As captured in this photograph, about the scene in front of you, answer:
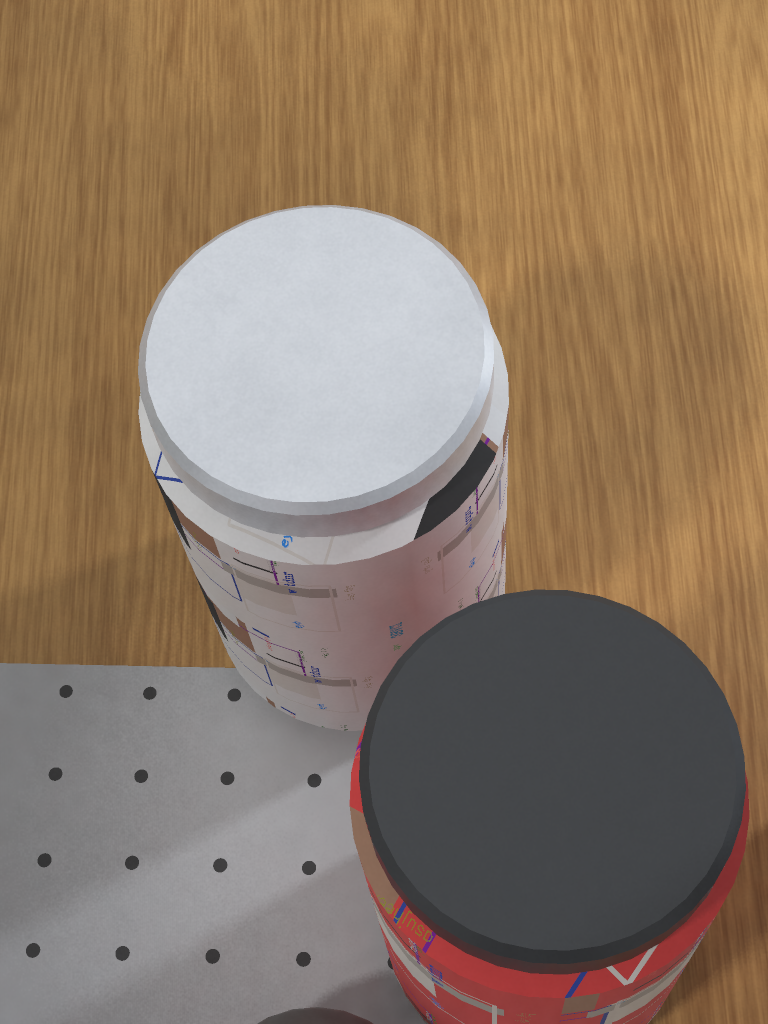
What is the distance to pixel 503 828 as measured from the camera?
1.006 feet

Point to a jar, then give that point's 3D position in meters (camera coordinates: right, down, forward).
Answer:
(328, 446), at (-0.011, -0.013, 0.345)

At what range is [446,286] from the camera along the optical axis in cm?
36.0

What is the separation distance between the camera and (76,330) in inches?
20.84

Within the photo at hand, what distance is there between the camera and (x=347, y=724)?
1.498 ft

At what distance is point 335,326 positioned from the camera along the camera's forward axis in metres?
0.36

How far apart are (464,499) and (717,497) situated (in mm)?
155

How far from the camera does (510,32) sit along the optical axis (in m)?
0.57

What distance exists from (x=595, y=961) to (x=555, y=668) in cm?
5.4

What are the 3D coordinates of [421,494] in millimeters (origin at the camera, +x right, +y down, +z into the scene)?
(8, -4, 348)

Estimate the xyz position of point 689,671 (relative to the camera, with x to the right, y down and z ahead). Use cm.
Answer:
(5.8, 3.0, 31.7)

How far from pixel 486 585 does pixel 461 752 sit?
0.11 m

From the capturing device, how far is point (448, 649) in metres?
0.32

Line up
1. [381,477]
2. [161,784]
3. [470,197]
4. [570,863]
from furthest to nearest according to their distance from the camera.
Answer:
[470,197] → [161,784] → [381,477] → [570,863]

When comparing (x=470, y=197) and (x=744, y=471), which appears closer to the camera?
(x=744, y=471)

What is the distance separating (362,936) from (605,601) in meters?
0.16

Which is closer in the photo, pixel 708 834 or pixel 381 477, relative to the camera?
pixel 708 834

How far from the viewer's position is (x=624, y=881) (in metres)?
0.30
